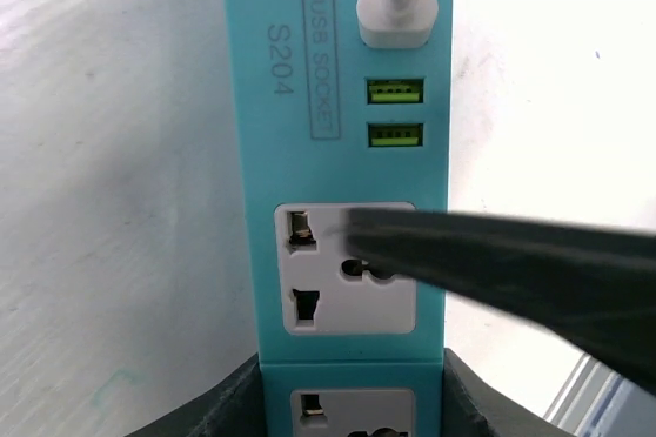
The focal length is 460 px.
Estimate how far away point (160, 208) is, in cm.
12.2
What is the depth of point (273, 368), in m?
0.120
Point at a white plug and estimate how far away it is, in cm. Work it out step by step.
Position in the image: (395, 20)
Endpoints: (359, 20), (435, 20)
Size in the image = 435 - 359 = 76 px
Physical size ≈ 1.6 cm
Distance = focal length * physical size / size in the image = 460 * 1.6 / 76 = 9.7 cm
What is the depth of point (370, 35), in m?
0.095
